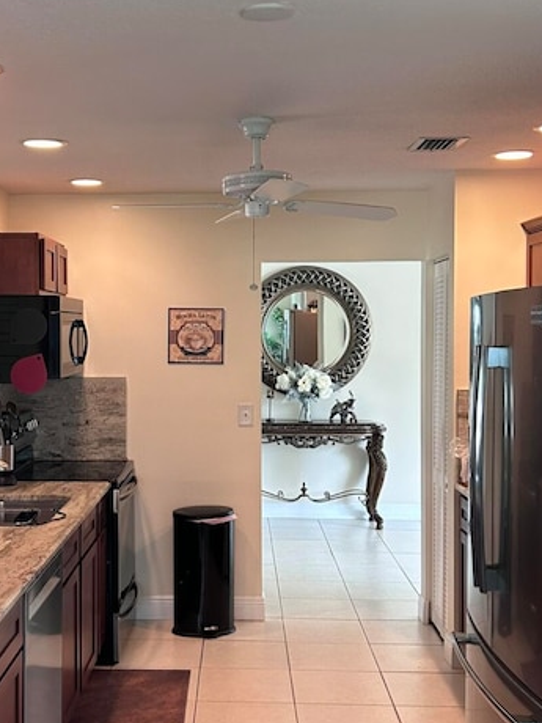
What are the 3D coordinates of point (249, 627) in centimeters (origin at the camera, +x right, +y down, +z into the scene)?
(-13, 153, 561)

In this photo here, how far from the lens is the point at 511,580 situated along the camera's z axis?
115 inches

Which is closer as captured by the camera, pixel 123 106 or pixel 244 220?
pixel 123 106

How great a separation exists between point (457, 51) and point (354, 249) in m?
3.09

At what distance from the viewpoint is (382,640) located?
17.8ft

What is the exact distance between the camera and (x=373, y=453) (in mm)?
8482

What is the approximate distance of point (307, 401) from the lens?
28.0 ft

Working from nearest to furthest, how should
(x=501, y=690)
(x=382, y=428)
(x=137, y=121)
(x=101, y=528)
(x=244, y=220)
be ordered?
(x=501, y=690) → (x=137, y=121) → (x=101, y=528) → (x=244, y=220) → (x=382, y=428)

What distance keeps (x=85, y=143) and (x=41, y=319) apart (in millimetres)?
1196

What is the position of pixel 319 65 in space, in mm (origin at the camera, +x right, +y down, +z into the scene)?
(144, -888, 2919)

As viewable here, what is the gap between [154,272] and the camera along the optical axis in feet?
18.8

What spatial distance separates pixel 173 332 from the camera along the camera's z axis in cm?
575

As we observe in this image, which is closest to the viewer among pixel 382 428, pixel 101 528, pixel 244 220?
pixel 101 528

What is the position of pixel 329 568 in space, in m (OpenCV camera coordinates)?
(0.41, 1.48, 7.04)

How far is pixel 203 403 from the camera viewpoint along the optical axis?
5.75 meters

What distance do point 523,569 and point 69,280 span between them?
12.0ft

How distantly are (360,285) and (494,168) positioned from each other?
3.76 meters

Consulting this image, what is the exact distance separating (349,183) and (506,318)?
2.61m

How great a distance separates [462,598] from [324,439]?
3.79 meters

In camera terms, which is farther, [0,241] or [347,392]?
[347,392]

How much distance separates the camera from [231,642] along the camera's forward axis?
5353 mm

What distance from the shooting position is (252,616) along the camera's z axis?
5.75 m

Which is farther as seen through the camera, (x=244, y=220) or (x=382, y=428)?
(x=382, y=428)
